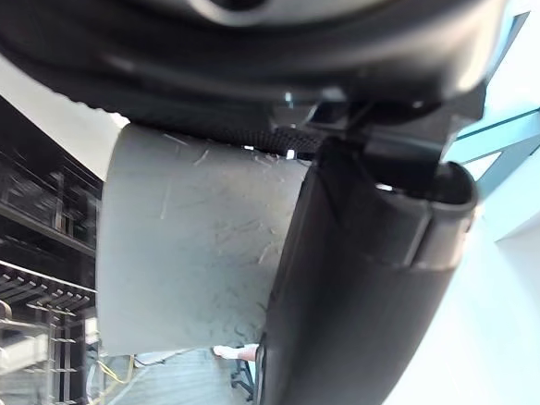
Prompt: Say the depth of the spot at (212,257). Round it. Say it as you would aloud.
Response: Eight centimetres

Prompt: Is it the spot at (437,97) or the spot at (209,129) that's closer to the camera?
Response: The spot at (437,97)

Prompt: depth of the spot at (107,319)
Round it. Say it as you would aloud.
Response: Eight centimetres

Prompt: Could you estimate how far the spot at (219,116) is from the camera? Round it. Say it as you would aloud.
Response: Six centimetres

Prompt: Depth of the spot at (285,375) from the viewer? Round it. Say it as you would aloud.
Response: Six centimetres

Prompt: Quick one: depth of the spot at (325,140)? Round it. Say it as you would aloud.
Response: Six centimetres

